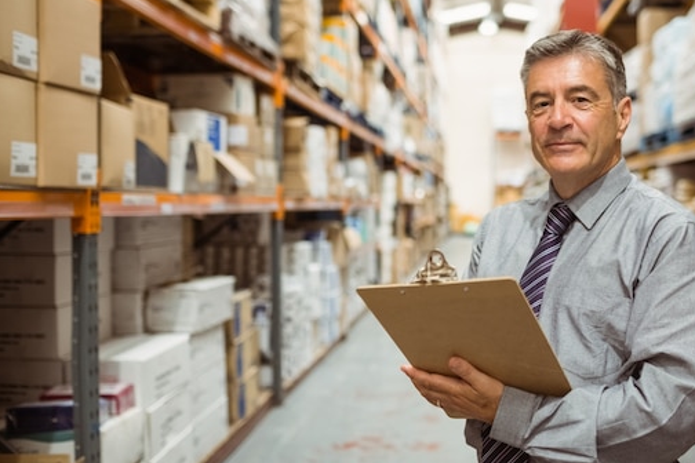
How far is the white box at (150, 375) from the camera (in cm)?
248.4
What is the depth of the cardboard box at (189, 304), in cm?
283.2
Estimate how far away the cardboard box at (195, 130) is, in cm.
294.9
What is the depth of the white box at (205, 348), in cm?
301.2
